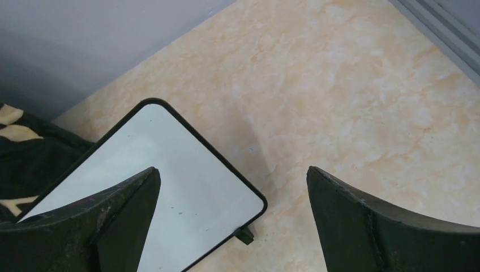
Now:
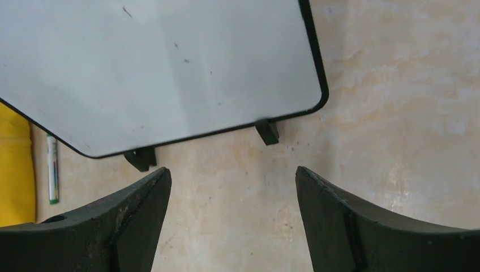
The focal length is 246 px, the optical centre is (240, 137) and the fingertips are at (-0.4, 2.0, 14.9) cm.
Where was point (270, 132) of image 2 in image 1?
[246, 235]
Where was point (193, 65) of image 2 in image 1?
[184, 214]
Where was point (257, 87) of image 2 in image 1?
[225, 211]
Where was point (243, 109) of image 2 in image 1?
[222, 227]
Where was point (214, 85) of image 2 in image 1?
[200, 220]
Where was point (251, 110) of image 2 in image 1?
[227, 226]
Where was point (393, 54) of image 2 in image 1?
[294, 160]
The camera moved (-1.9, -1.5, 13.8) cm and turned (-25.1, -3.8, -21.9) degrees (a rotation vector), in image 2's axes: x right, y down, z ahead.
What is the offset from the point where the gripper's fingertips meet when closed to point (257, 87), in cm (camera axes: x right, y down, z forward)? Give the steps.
Same point in image 1: (225, 211)
Lens distortion: small
Without the rotation = (225, 211) rotated by (25.1, 3.8, 21.9) degrees = (236, 96)
Shift in x = 236 − 257 = -21 px
Pixels from centre = 236 − 240 = -4 px
Depth = (focal length × move right − pixels from centre × move ahead) ÷ shift = (246 × (-1.9) − (-4) × 13.8) ÷ (-21) = (-467.4 − (-55.2)) ÷ (-21) = -412.2 ÷ (-21) = 19.6 cm
Right of the camera = (x − centre x) × depth ÷ focal length = (257 − 240) × 19.6 ÷ 246 = 1.4 cm
Down from the camera = (y − centre y) × depth ÷ focal length = (87 − 137) × 19.6 ÷ 246 = -4.0 cm
Offset = (right, down, depth) − fingertips = (1.4, -4.0, 19.6) − (-0.4, 2.0, 14.9) = (1.8, -6.0, 4.7) cm
Would the fingertips close on that exact spot? no
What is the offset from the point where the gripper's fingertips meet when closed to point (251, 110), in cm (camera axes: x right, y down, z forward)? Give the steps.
Same point in image 1: (227, 226)
Lens distortion: small
Without the rotation = (227, 226) rotated by (25.1, 3.8, 21.9) degrees = (233, 109)
Shift in x = 233 − 251 = -18 px
Pixels from centre = 233 − 240 = -7 px
Depth = (focal length × move right − pixels from centre × move ahead) ÷ shift = (246 × (-1.9) − (-7) × 13.8) ÷ (-18) = (-467.4 − (-96.6)) ÷ (-18) = -370.8 ÷ (-18) = 20.6 cm
Right of the camera = (x − centre x) × depth ÷ focal length = (251 − 240) × 20.6 ÷ 246 = 0.9 cm
Down from the camera = (y − centre y) × depth ÷ focal length = (110 − 137) × 20.6 ÷ 246 = -2.3 cm
Offset = (right, down, depth) − fingertips = (0.9, -2.3, 20.6) − (-0.4, 2.0, 14.9) = (1.3, -4.3, 5.7) cm
Would the fingertips close on that exact spot? no
